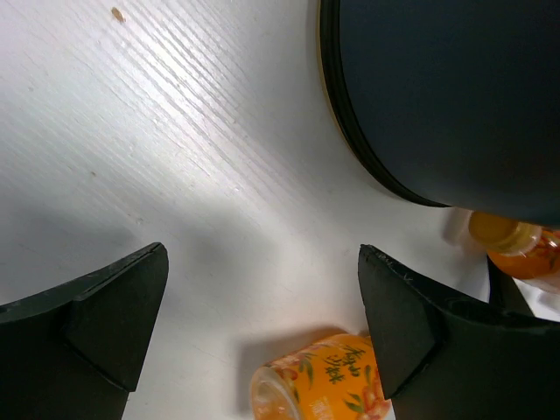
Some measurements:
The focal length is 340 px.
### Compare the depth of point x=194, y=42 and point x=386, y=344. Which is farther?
point x=194, y=42

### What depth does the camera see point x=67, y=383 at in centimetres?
7.9 cm

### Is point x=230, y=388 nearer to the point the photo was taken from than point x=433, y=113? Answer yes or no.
no

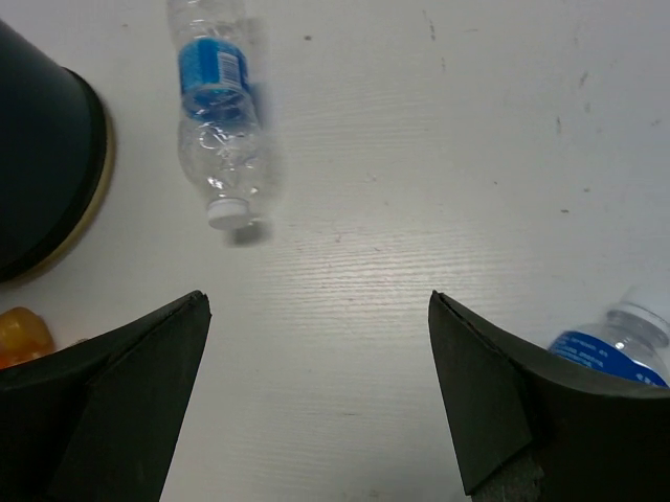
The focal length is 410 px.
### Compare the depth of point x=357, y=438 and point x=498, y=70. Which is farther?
point x=498, y=70

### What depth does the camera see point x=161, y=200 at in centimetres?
36.5 cm

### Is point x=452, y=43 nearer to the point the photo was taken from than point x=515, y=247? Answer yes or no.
no

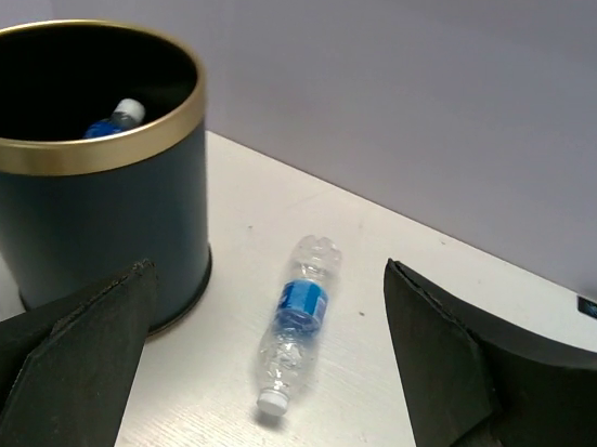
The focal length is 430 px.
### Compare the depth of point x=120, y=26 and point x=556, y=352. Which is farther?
point x=120, y=26

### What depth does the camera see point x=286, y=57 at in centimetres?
64.2 cm

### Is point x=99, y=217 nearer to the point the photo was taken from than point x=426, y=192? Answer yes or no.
yes

